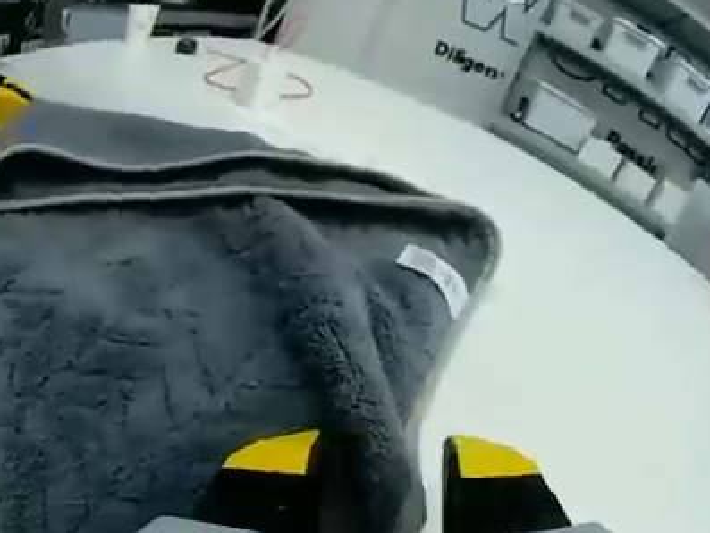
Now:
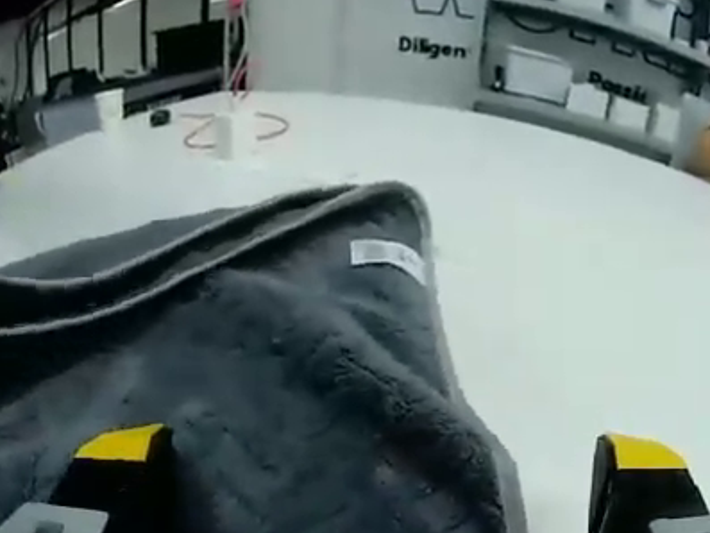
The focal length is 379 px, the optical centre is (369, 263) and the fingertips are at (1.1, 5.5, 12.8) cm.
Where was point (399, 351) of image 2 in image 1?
[388, 357]
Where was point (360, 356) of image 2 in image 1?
[345, 334]
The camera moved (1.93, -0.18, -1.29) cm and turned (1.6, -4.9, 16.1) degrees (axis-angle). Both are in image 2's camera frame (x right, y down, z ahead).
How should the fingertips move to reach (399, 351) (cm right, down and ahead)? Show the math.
Same point in image 1: (388, 357)
Lens distortion: small
Without the rotation = (388, 357) rotated by (-1.6, 4.9, -16.1) degrees = (448, 356)
Parallax in x = 448 - 399 = 49 px
Pixels from centre = 448 - 369 = 79 px
Depth = (focal length × move right - pixels from centre × move ahead) / parallax = (379 × 1.93 - 79 × (-1.29)) / 49 = (731.47 - (-101.91)) / 49 = 833.38 / 49 = 17.0 cm
Right of the camera = (x - centre x) × depth / focal length = (399 - 369) × 17.0 / 379 = 1.3 cm
Down from the camera = (y - centre y) × depth / focal length = (351 - 263) × 17.0 / 379 = 3.9 cm
Offset = (right, down, depth) - fingertips = (1.3, 3.9, 17.0) - (1.1, 5.5, 12.8) = (0.2, -1.6, 4.2) cm
Would closing now pinch that exact spot? no
